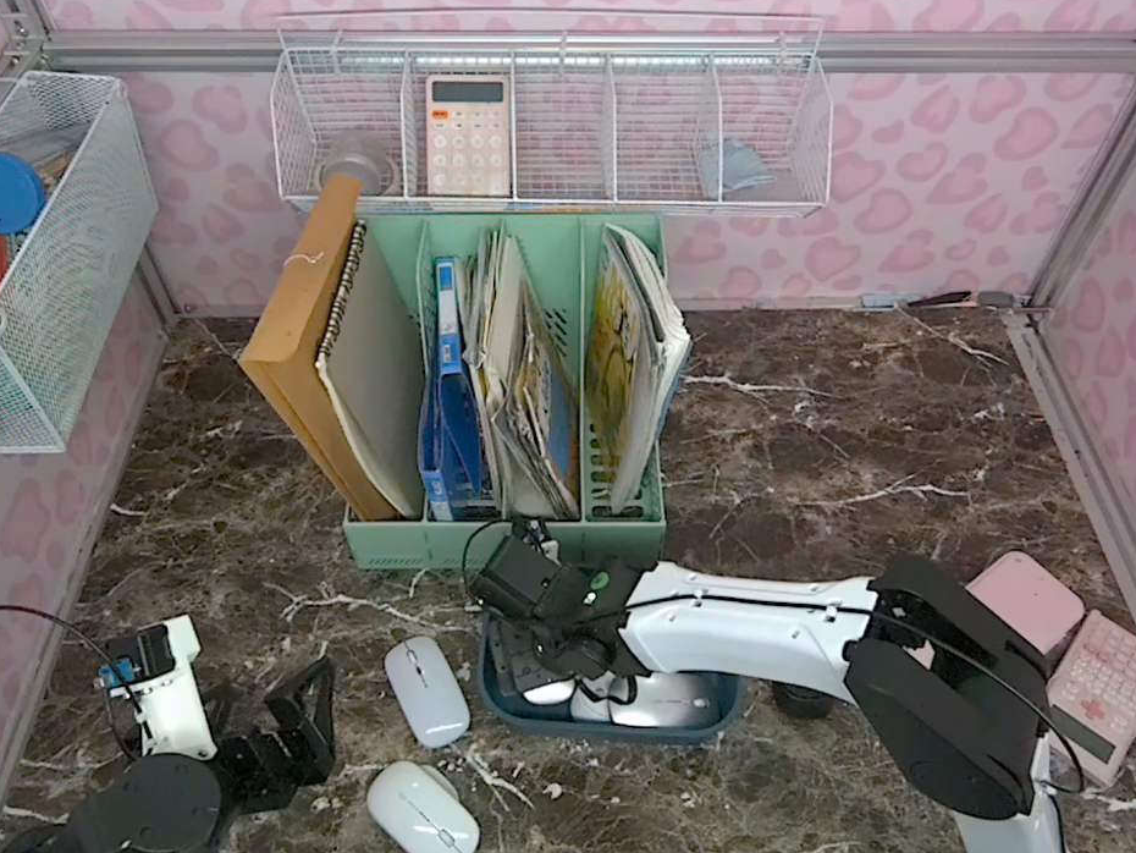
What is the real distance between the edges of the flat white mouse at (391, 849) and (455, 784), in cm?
7.6
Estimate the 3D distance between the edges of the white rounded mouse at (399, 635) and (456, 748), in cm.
12.1
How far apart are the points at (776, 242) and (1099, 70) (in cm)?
39.8
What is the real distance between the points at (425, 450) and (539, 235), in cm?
25.2
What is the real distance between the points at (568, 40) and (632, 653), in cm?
63.8
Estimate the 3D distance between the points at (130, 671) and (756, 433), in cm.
74.3
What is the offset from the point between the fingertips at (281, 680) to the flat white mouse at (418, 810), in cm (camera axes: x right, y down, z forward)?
8.7, 14.9, 10.8
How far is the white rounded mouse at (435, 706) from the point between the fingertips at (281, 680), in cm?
22.6
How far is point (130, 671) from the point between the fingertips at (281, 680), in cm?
14.2
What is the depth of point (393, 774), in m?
0.847
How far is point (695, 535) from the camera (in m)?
1.012
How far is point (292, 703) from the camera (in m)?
0.594
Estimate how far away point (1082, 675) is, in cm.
88.7
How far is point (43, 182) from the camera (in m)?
0.783
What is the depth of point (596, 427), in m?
1.087
